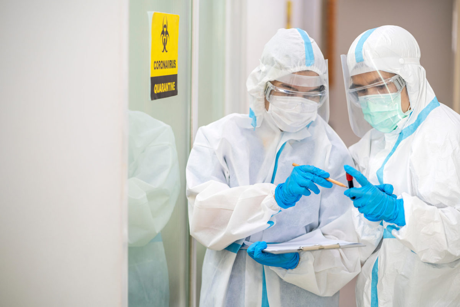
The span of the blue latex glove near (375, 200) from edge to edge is 0.10 meters.
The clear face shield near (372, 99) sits 1.64 meters from the camera.
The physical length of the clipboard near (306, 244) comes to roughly 0.31 meters.
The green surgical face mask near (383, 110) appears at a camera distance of 1.63 meters.
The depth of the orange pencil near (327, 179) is 1.56 meters.
